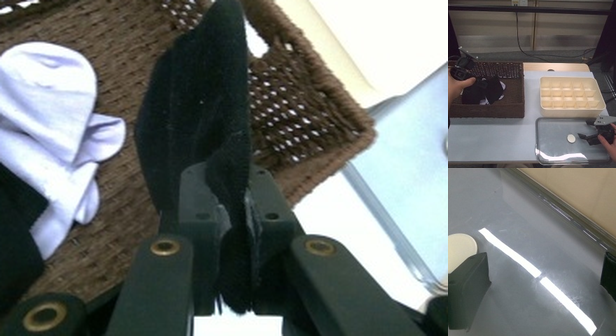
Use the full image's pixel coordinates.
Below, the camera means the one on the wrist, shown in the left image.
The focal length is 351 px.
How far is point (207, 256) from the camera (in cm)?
7.9
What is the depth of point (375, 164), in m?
0.364
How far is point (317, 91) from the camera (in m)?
0.236
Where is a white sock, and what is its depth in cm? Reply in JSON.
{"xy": [50, 137], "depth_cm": 25.4}
